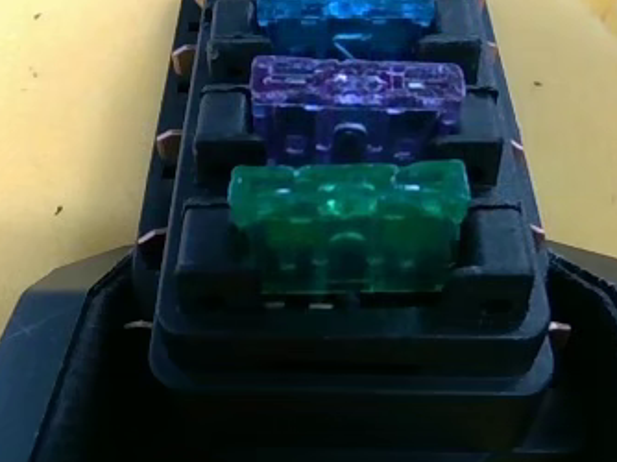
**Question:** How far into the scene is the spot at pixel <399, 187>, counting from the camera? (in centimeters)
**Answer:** 7

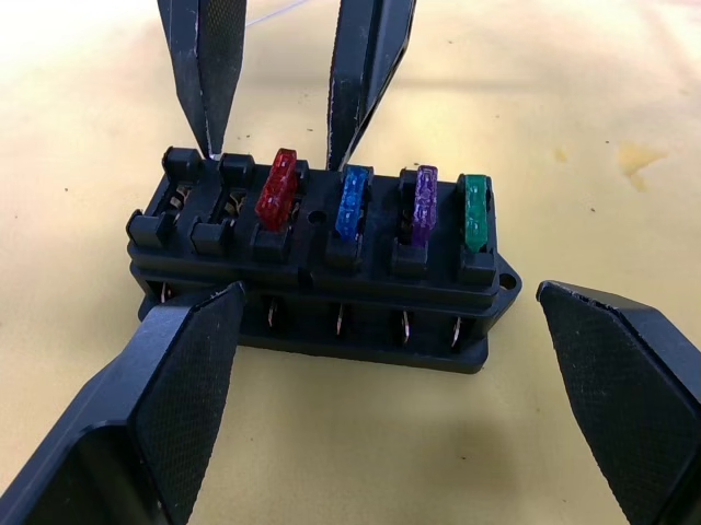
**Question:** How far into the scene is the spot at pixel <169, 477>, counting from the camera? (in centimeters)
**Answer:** 6

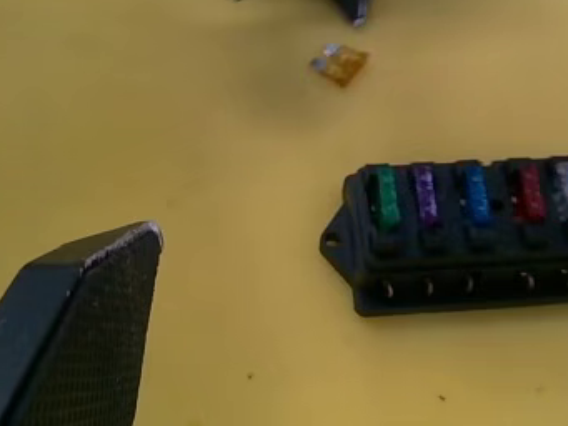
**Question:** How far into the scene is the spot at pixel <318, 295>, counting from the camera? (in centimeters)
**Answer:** 22

